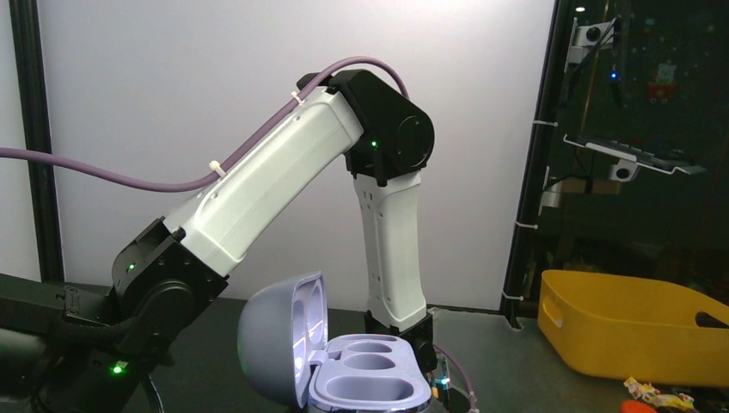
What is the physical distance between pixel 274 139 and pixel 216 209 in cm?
7.3

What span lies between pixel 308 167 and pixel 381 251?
0.138 metres

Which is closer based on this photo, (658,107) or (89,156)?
(658,107)

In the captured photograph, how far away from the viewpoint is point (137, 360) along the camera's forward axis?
0.868 ft

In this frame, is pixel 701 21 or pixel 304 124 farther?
pixel 701 21

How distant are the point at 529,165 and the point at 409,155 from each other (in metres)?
0.461

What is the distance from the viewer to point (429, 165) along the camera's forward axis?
2.463 feet

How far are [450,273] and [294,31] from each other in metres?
0.575

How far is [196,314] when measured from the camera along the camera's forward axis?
282 mm

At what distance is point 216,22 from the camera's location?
0.705 meters

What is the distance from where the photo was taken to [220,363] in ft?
1.900

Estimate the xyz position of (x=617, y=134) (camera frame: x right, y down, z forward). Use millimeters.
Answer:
(482, -144, 714)

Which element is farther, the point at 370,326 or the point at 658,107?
the point at 658,107

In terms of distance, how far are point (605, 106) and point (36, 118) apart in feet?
3.657

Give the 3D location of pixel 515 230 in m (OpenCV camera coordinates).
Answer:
(0.305, 0.042, 0.771)

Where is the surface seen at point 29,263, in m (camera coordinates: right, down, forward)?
(-0.714, 0.114, 0.781)

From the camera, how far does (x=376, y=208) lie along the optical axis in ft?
1.286

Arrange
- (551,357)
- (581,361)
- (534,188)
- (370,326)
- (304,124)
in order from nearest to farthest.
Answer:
(304,124), (370,326), (581,361), (551,357), (534,188)

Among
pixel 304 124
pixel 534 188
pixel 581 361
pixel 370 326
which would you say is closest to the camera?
pixel 304 124

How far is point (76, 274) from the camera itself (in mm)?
830

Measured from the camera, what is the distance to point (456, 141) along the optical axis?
739mm

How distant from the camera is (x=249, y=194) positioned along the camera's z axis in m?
0.299

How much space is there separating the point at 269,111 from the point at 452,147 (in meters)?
0.370
